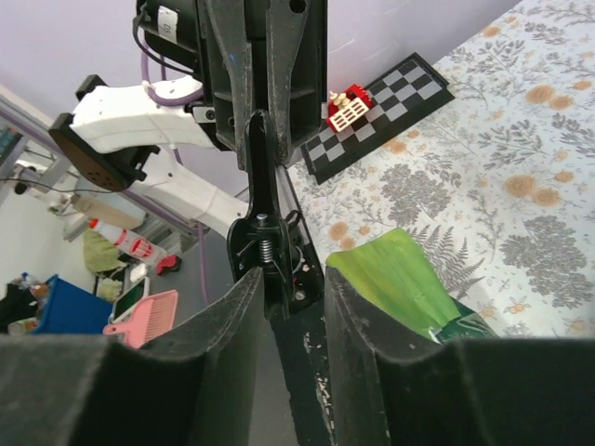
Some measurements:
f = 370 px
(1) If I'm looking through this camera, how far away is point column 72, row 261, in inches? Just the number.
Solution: 108.0
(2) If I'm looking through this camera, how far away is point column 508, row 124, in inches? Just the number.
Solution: 23.6
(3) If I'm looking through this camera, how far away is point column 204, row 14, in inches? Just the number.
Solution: 7.2
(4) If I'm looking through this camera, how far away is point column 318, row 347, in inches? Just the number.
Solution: 23.2
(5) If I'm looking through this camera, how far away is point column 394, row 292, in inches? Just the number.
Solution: 14.9
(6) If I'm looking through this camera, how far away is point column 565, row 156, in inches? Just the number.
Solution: 20.4
